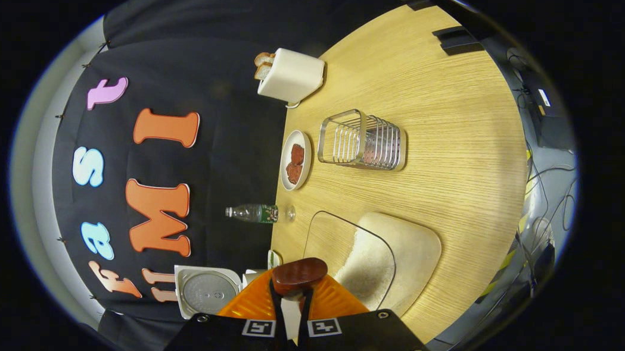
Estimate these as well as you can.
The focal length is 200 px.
Which has the larger distance to the camera, the surface at (388, 146) or the surface at (230, 104)?
The surface at (230, 104)
Depth reading at the surface at (410, 169)?
24.9 cm
I'd like the distance from the camera to the surface at (265, 43).
70.5 cm
Compute the depth of the surface at (257, 206) in camera coordinates.
54.8 cm
Which is further off, the surface at (130, 193) or the surface at (342, 297)?
The surface at (130, 193)
need distance the surface at (130, 193) to the surface at (410, 169)
91.8 cm
